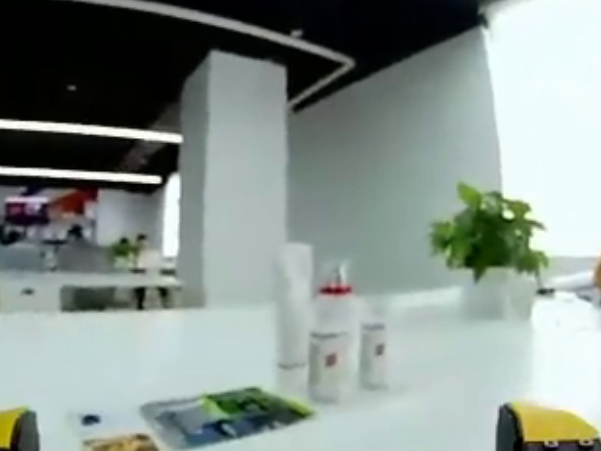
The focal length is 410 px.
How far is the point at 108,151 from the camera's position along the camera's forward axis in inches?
201.96

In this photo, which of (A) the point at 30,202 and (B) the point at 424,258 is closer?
(B) the point at 424,258

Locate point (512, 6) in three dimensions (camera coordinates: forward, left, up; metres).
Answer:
(2.389, -1.558, 1.540)

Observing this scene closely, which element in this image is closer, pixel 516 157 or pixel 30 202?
pixel 516 157

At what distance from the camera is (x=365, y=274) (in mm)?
3534

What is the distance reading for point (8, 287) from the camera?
6.431ft

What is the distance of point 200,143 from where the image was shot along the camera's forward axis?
10.462 feet

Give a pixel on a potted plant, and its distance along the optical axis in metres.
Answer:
(490, 243), 1.070 metres

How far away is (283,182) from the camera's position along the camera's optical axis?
11.092ft

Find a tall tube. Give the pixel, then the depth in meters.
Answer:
(295,309), 0.503 meters

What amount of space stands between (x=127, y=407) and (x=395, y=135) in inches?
128.54

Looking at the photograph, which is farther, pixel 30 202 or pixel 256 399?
pixel 30 202

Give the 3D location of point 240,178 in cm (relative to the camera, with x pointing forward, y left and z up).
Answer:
(317.8, 45.9, 36.3)

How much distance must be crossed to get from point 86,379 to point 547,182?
8.547 ft

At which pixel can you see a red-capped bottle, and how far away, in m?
(334,342), 0.462 m

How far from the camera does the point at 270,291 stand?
10.626ft

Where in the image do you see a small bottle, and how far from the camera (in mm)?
[373, 352], 494 mm

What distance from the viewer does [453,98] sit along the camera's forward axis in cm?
286.1

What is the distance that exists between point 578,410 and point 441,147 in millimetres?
2836

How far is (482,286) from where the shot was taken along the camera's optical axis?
105.9 centimetres

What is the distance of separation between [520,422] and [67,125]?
5.227 m
